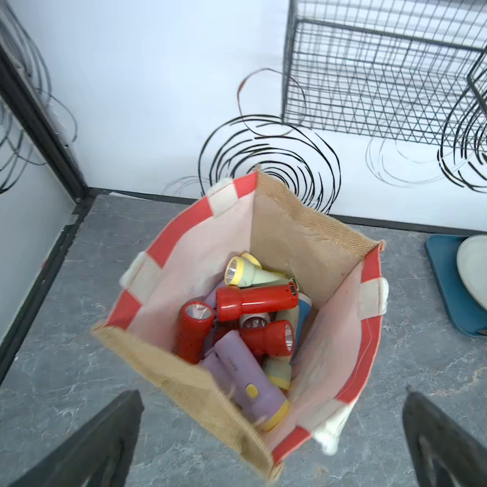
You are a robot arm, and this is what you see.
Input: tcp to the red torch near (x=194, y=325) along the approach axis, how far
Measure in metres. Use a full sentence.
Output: Depth-wise, along the approach, the red torch near (x=194, y=325) lies in front of the fingers by 0.220 metres.
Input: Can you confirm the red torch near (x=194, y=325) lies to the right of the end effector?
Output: nope
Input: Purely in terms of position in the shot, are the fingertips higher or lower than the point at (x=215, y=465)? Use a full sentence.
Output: In the shot, the fingertips appear higher than the point at (x=215, y=465).
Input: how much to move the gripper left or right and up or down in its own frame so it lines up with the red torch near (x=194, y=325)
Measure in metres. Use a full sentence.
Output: Aligning the claw with the red torch near (x=194, y=325) in the gripper's own frame takes 0.104 metres left and 0.167 metres down.
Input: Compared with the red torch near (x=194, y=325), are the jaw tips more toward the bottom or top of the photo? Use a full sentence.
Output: The jaw tips are closer to the bottom edge than the red torch near (x=194, y=325).
